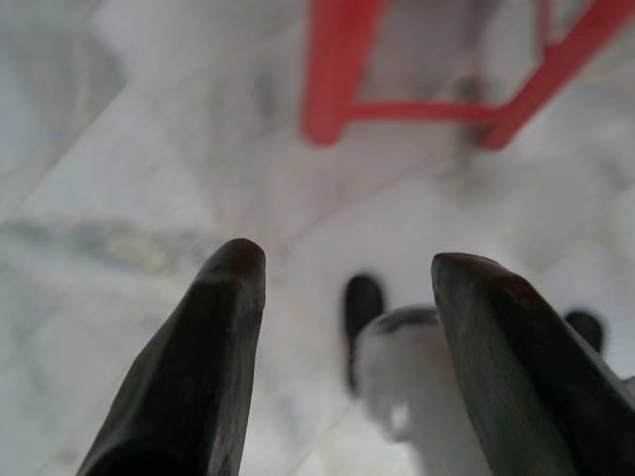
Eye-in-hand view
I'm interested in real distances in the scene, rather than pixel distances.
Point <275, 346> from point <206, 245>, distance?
191 mm
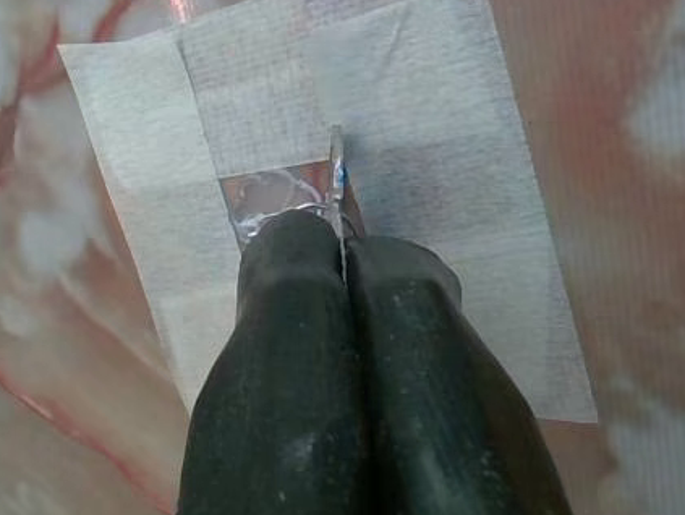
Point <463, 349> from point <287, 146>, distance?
78 mm
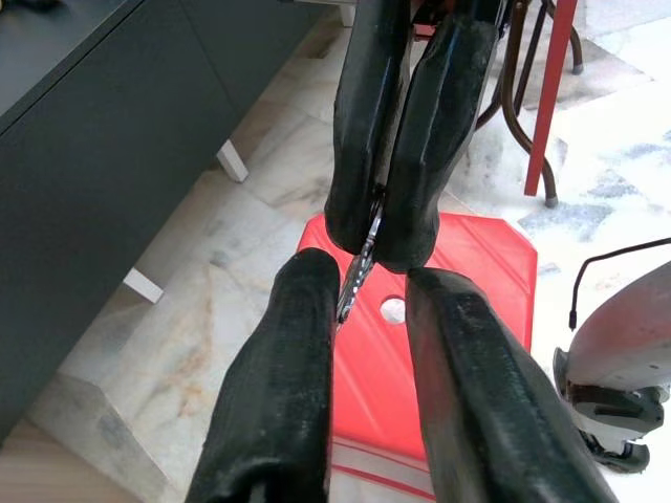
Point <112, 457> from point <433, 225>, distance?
1019 mm
